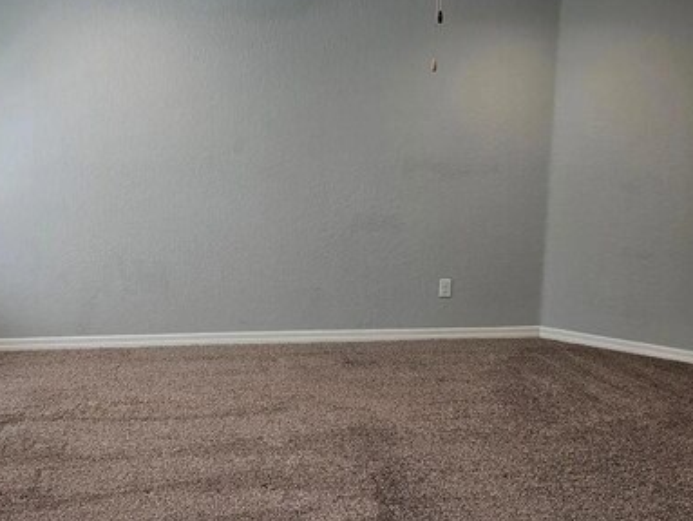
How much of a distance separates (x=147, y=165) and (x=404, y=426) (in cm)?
216

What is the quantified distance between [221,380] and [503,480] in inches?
63.7

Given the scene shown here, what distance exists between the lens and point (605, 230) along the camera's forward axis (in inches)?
180

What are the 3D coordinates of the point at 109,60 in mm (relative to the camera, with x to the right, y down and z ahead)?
(-1415, -1193, 3917)

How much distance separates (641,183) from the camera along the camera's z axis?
4.42m

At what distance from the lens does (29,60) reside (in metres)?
3.80

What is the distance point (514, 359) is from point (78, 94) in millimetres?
3092

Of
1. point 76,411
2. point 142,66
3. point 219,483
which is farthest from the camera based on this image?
point 142,66

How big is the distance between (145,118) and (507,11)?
241 cm

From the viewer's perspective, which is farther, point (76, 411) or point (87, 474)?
point (76, 411)

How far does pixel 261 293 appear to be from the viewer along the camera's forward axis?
441cm

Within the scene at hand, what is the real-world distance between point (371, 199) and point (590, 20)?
1.79m

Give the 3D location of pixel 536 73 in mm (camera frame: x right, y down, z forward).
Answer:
(1243, -1239, 4546)

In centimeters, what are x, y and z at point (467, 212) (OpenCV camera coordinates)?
(80, -33, 462)

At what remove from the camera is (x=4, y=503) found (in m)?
2.46

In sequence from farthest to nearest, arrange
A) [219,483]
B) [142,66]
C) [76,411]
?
[142,66]
[76,411]
[219,483]

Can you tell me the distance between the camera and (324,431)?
3.20 metres

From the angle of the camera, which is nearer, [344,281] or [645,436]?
[645,436]

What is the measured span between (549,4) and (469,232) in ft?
5.13

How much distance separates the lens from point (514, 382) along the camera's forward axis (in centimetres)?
393

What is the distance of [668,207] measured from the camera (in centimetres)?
439

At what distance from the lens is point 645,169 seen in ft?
14.4
